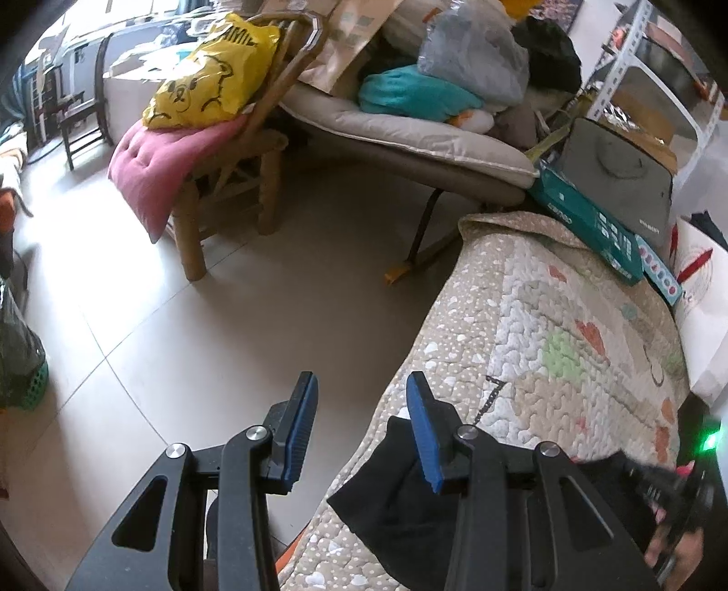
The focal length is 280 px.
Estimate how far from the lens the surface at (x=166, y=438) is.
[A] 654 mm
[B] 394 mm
B

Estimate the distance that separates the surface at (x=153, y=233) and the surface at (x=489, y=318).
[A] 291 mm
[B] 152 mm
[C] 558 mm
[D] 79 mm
C

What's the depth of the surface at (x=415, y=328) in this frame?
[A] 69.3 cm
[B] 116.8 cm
A

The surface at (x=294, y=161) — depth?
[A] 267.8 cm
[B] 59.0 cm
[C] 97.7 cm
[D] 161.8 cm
C

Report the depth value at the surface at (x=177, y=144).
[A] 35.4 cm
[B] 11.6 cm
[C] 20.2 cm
A

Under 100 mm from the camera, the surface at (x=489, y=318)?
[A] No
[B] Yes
A

